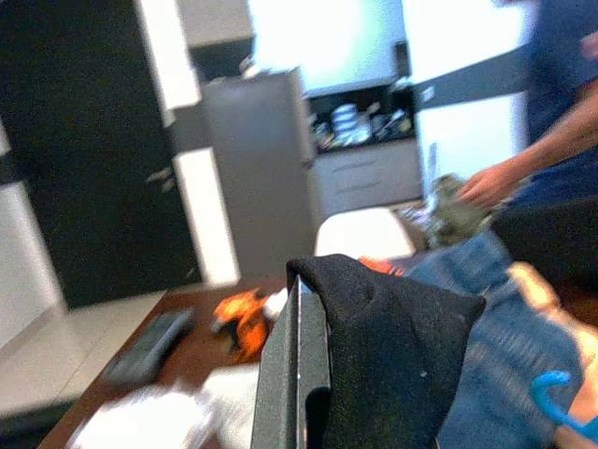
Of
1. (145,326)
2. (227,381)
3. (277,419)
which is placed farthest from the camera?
(145,326)

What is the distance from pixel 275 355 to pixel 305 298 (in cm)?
1.7

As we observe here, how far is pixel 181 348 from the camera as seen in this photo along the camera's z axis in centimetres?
68.3

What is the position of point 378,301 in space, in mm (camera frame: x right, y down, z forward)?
(18, 18, 87)

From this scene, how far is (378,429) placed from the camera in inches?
2.80

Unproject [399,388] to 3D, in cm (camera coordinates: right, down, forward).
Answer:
(2.0, 3.4, 7.6)

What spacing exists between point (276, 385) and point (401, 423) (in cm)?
2.5

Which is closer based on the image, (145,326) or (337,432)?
(337,432)

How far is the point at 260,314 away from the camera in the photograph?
604 millimetres

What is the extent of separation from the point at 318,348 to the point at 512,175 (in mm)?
848

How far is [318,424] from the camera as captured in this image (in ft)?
0.235

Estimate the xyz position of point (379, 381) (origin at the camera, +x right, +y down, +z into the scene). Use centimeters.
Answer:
(1.6, 3.2, 7.6)

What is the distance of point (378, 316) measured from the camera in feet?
0.268

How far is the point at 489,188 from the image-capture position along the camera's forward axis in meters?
0.804

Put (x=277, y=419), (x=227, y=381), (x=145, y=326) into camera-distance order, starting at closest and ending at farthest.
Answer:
1. (x=277, y=419)
2. (x=227, y=381)
3. (x=145, y=326)

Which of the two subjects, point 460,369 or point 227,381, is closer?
point 460,369

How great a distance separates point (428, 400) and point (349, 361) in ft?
0.057

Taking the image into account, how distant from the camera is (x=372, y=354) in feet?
0.254

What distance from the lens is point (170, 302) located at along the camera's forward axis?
860 millimetres

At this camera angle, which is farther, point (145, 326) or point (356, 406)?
point (145, 326)

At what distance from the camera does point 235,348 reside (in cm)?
60.9
